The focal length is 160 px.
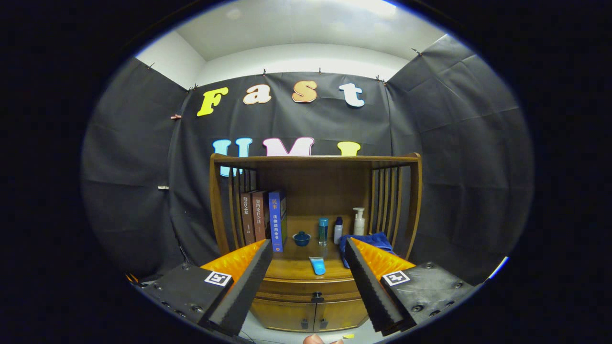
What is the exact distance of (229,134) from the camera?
100.0 cm

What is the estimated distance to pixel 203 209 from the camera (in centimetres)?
95.5

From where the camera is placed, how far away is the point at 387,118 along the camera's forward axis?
3.410 feet

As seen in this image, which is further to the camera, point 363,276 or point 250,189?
point 250,189

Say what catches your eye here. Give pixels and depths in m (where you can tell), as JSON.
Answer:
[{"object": "small blue lidded bowl", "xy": [301, 238], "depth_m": 0.578}, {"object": "blue cloth", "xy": [371, 241]}, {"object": "small dark knob", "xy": [316, 297]}, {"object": "countertop", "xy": [291, 267], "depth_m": 0.418}, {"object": "wooden cabinet", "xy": [306, 281], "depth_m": 0.343}, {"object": "light blue tube", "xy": [316, 265], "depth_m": 0.407}]

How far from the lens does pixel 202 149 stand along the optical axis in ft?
3.21

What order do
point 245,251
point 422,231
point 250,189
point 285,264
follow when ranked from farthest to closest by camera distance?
point 422,231 > point 250,189 > point 285,264 > point 245,251

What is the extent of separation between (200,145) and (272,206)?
0.95 m

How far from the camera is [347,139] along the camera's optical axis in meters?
1.02

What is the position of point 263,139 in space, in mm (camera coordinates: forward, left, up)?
(1011, 314, 307)

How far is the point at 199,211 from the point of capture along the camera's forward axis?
954 millimetres

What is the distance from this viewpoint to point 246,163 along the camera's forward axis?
39.6 cm

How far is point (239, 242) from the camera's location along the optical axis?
45.8 cm

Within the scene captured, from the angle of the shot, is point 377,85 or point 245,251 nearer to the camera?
point 245,251

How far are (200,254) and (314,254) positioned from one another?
3.688ft

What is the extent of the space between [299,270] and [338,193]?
40.8cm

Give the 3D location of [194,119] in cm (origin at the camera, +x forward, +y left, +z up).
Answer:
(99.2, 99.6, 58.9)

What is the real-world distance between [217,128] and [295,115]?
0.61 metres
